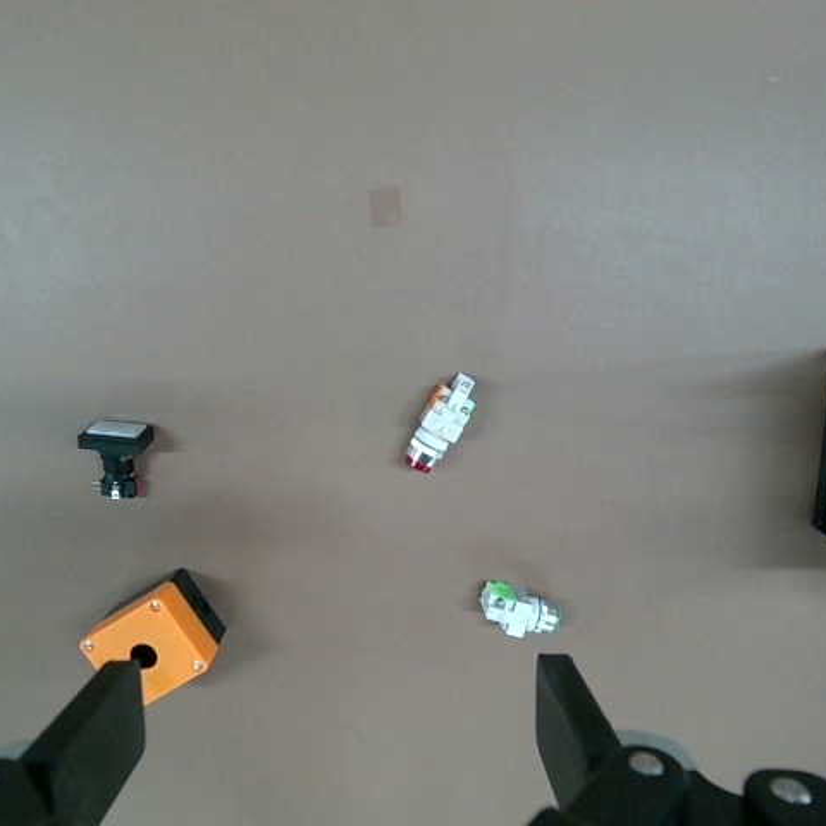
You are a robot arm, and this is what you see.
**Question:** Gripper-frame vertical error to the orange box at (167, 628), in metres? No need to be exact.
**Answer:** down: 0.13 metres

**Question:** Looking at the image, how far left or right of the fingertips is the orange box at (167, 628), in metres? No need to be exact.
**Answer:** left: 0.16 metres

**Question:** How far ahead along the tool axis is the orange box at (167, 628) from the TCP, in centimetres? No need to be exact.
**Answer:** around 34 centimetres

